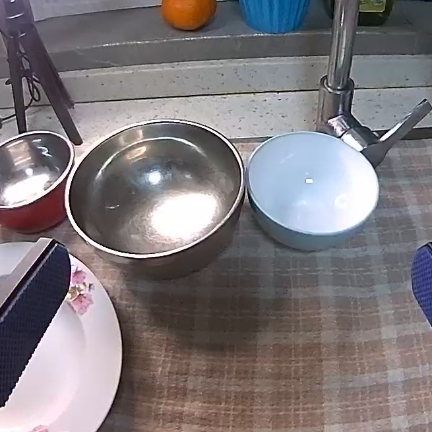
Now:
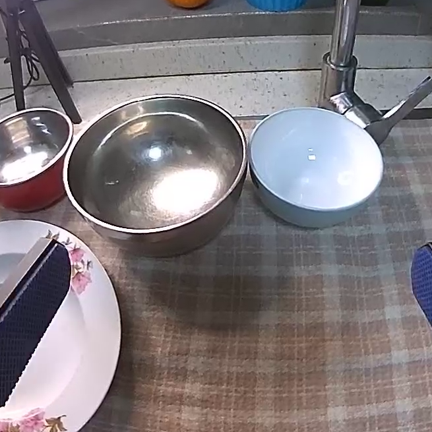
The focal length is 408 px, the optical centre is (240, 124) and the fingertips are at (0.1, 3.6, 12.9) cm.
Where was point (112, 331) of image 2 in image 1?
[113, 352]
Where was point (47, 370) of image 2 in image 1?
[49, 388]
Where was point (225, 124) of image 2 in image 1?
[223, 149]
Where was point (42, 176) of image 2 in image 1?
[44, 199]
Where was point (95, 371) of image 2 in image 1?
[97, 391]
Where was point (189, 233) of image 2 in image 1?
[188, 257]
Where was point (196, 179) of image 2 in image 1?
[195, 203]
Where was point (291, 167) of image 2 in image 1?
[289, 191]
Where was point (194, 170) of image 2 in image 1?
[193, 194]
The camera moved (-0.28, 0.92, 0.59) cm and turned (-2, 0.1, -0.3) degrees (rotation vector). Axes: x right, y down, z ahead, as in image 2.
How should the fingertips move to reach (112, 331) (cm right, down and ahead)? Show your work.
In image 1: (113, 352)
Lens distortion: too large to triangulate
Depth: about 24.7 cm
Right of the camera: about -8.9 cm
Down from the camera: about 14.4 cm
Offset = (right, down, depth) - fingertips = (-8.9, 14.4, 24.7) - (0.1, 3.6, 12.9) = (-9.0, 10.8, 11.8) cm
Between the fingers? no
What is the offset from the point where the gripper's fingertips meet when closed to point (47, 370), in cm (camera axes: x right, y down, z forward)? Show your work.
In image 1: (49, 388)
Lens distortion: too large to triangulate
Depth: about 23.6 cm
Right of the camera: about -14.2 cm
Down from the camera: about 18.1 cm
Offset = (right, down, depth) - fingertips = (-14.2, 18.1, 23.6) - (0.1, 3.6, 12.9) = (-14.3, 14.5, 10.7) cm
Between the fingers? no
